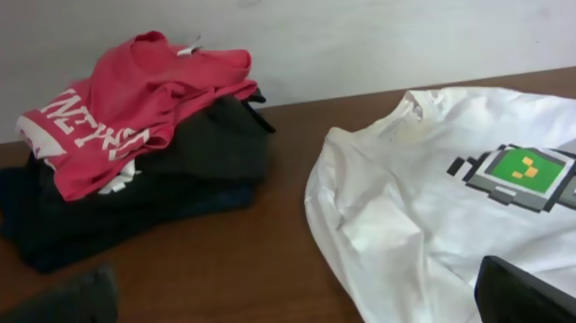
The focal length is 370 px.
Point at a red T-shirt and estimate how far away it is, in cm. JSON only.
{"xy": [128, 102], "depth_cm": 38.6}
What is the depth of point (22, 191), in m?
0.39
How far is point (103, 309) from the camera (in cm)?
8.8
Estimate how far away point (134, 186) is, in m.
0.36
